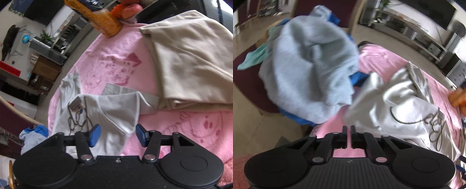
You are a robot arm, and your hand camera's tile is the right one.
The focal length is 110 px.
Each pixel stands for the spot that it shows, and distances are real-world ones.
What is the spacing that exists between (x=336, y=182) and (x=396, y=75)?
17.83 inches

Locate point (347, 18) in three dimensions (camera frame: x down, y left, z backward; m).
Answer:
(-0.310, 0.011, -0.311)

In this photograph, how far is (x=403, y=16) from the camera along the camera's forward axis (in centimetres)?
141.6

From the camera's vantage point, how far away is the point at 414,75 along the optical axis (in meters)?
0.462

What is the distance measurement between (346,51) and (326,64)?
0.043 meters

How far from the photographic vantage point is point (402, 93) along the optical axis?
1.202 ft

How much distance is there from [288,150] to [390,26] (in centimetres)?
241.0

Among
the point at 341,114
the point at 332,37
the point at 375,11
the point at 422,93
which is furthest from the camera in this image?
the point at 375,11

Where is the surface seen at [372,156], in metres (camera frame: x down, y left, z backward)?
(0.035, -0.014, -0.062)

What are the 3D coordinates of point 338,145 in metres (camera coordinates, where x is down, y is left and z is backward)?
(0.042, 0.012, -0.096)

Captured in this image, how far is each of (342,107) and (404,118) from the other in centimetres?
19.4

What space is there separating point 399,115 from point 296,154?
305 millimetres

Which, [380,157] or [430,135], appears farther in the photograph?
[430,135]

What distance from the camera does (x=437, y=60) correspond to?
1.608m

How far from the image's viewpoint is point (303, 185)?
36mm

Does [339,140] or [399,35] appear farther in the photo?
[399,35]

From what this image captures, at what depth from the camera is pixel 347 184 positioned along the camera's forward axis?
4.0 cm

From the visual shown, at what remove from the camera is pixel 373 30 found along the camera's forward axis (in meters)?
1.811

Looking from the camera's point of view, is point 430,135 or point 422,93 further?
point 422,93

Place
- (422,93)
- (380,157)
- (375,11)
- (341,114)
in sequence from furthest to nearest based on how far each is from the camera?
1. (375,11)
2. (422,93)
3. (341,114)
4. (380,157)

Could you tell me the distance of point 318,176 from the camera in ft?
0.144

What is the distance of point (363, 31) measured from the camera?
161.9 cm

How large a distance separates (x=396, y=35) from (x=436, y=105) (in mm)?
2042
